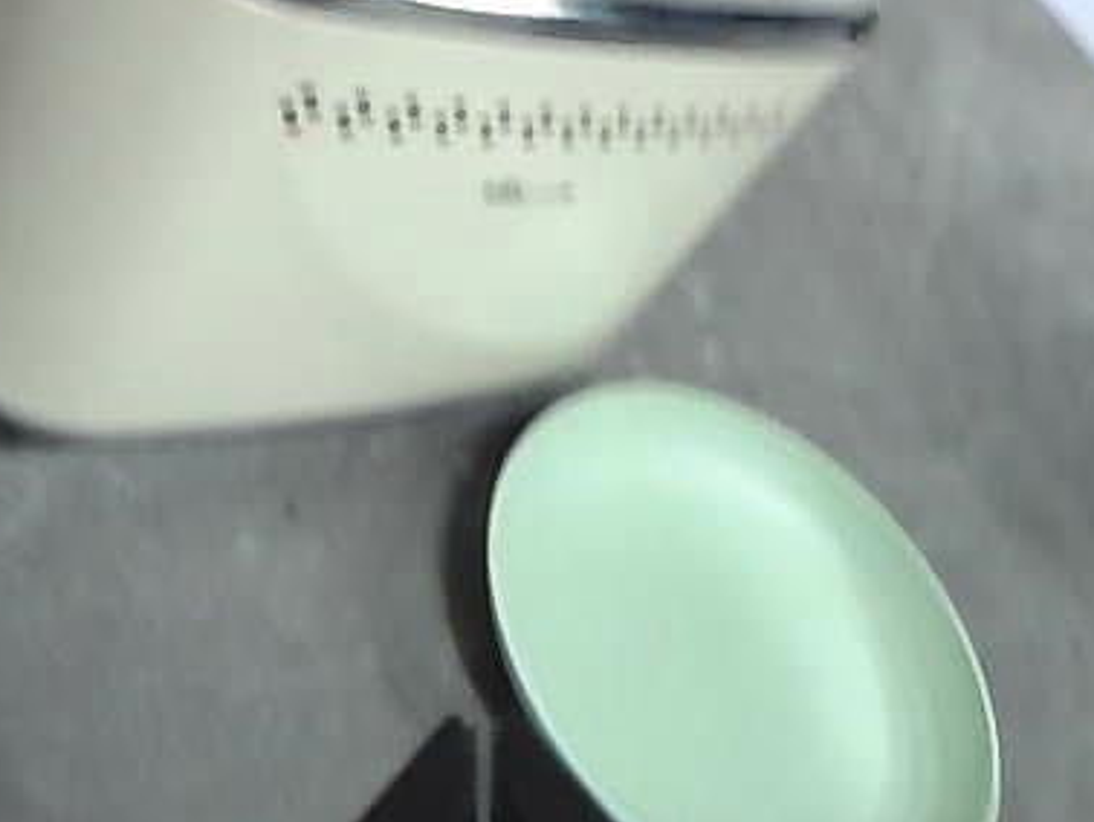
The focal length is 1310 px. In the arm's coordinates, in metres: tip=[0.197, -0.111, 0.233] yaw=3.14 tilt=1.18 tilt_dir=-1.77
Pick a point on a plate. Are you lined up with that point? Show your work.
Plate: pixel (739, 652)
Spot straight below the gripper: below the image
Offset right in the image: about 0.197 m
Offset up in the image: about 0.205 m
Image right, in the arm's axes = (cos(yaw), sin(yaw)) = (cos(3.14), sin(3.14)) = (-1.000, 0.002)
Image up, in the arm's axes = (-sin(yaw), cos(yaw)) = (-0.002, -1.000)
Move = offset right * image right + offset up * image up = 0.197 * (-1.000, 0.002) + 0.205 * (-0.002, -1.000) = (-0.197, -0.205) m
Target = tip + move = (0.197, -0.111) + (-0.197, -0.205) = (0.000, -0.316) m
Length of the move = sqrt((-0.197)^2 + (-0.205)^2) = 0.284 m
Lined up (within 0.02 m)? 0.284 >= 0.02, so no
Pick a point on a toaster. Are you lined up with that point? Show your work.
Toaster: pixel (322, 175)
Spot straight below the gripper: below the image
Offset right in the image: about -0.006 m
Offset up in the image: about 0.194 m
Image right, in the arm's axes = (cos(yaw), sin(yaw)) = (cos(3.14), sin(3.14)) = (-1.000, 0.002)
Image up, in the arm's axes = (-sin(yaw), cos(yaw)) = (-0.002, -1.000)
Move = offset right * image right + offset up * image up = -0.006 * (-1.000, 0.002) + 0.194 * (-0.002, -1.000) = (0.006, -0.194) m
Target = tip + move = (0.197, -0.111) + (0.006, -0.194) = (0.203, -0.305) m
Length of the move = sqrt(0.006^2 + (-0.194)^2) = 0.194 m
Lined up (within 0.02 m)? 0.194 >= 0.02, so no
